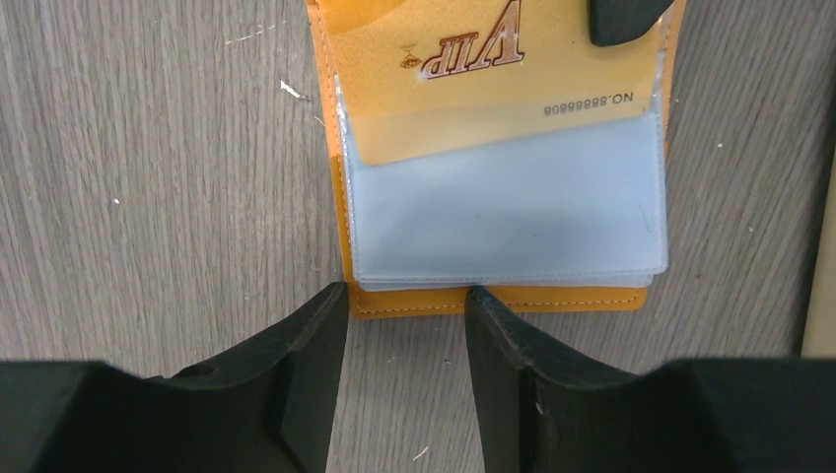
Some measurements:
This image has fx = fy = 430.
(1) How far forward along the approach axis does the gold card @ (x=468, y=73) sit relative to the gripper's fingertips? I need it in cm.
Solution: 2.6 cm ahead.
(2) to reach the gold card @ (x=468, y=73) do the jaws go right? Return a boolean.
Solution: true
